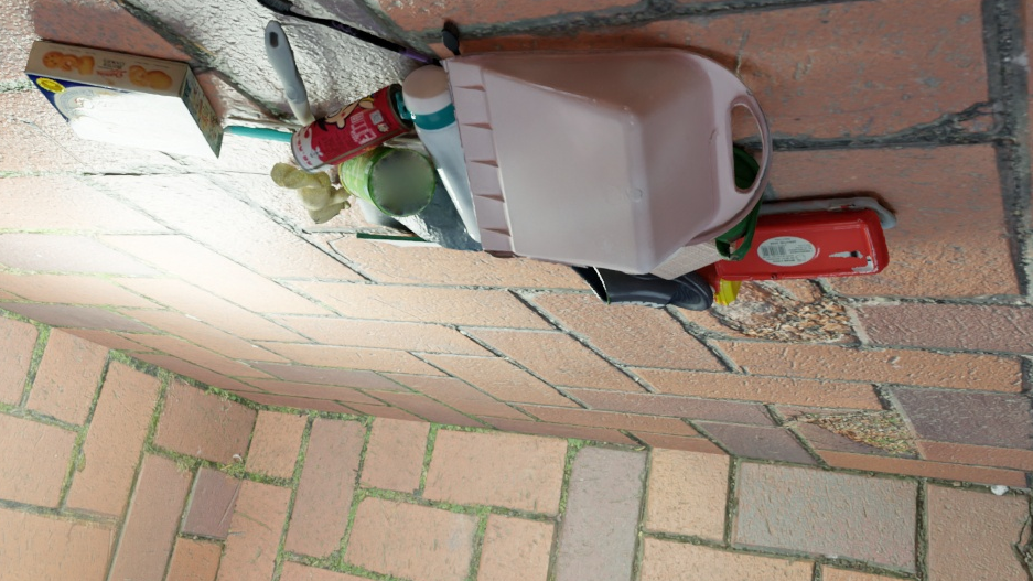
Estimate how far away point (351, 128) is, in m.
1.04
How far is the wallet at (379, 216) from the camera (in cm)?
138.0
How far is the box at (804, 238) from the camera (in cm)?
117.1
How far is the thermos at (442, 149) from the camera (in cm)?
106.2
